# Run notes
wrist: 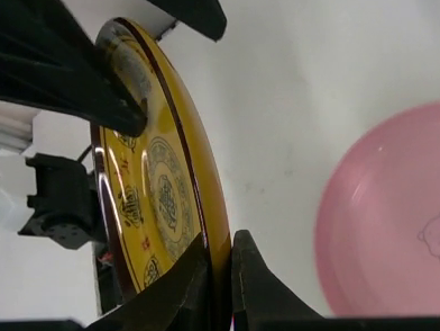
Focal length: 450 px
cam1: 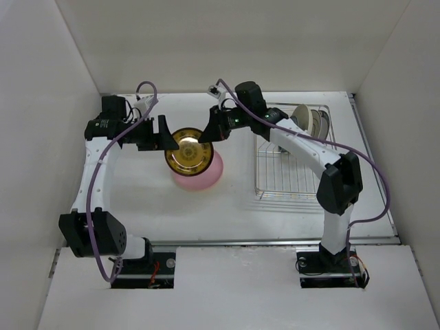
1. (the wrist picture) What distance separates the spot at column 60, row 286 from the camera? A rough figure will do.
roughly 25 inches
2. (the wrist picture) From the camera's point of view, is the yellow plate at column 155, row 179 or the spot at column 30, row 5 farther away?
the yellow plate at column 155, row 179
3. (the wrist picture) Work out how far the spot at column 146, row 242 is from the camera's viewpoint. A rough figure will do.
roughly 9 inches
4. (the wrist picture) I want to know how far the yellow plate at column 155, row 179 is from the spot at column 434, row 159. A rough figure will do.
roughly 9 inches
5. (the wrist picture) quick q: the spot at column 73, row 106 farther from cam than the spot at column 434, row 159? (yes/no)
no
